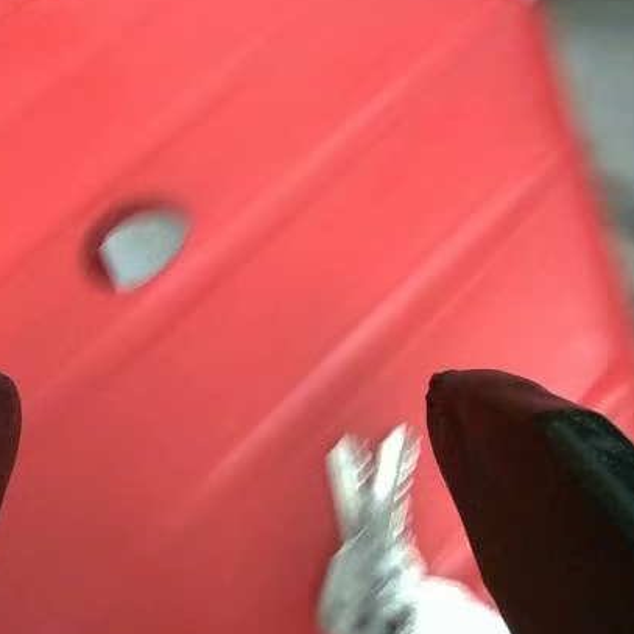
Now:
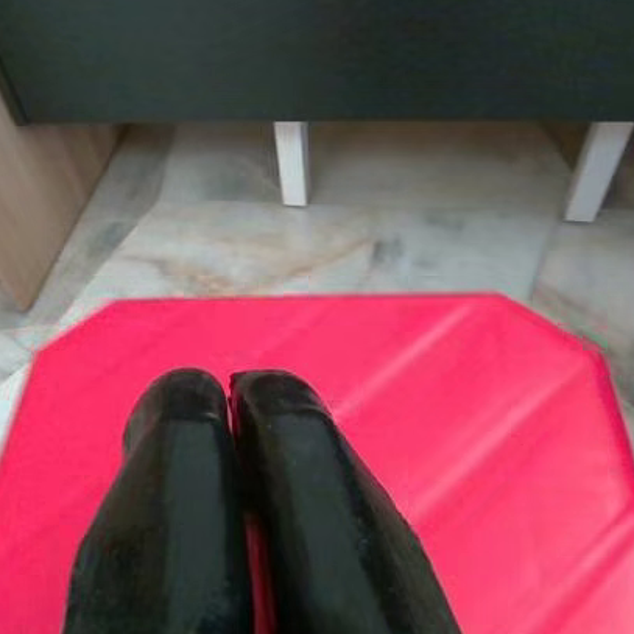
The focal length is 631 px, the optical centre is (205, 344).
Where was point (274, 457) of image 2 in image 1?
on the gripper
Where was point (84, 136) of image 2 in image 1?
out of view
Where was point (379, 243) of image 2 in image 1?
hidden
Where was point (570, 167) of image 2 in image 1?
out of view
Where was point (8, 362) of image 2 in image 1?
out of view
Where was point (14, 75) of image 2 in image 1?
out of view
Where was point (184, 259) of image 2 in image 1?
hidden
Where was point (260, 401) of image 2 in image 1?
on the gripper
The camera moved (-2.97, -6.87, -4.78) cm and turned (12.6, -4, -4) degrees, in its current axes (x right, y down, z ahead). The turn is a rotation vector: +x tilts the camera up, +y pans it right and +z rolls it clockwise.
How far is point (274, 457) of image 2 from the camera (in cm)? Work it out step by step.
Match in image 1: it moves with the camera, so can't triangulate
Estimated depth ≈ 6.9 cm
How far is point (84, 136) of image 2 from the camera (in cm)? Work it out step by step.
Match in image 1: out of view, so can't triangulate
Estimated depth ≈ 103.8 cm
